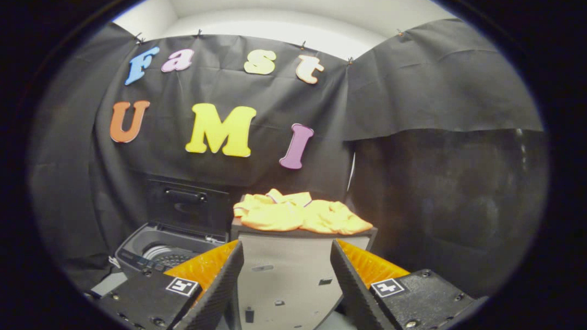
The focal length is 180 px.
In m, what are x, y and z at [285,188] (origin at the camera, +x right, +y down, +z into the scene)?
(-0.044, 0.156, 1.001)

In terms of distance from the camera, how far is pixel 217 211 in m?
0.598

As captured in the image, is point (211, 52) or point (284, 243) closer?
point (284, 243)

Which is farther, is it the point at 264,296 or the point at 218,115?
the point at 218,115

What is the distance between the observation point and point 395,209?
66.0 cm

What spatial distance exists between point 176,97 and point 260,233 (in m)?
0.973

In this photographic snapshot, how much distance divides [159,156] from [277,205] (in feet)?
2.599

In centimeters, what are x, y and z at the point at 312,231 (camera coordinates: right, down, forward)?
(4.4, 17.2, 37.2)

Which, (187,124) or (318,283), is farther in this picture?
(187,124)

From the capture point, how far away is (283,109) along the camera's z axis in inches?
38.54

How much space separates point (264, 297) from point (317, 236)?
1.007 feet

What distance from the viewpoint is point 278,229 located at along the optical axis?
352 mm

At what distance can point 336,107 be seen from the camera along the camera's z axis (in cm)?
104.8

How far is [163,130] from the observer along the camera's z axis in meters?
0.778

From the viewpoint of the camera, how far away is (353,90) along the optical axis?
3.306ft

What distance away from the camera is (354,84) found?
3.284 ft

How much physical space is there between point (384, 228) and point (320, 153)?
1.954ft
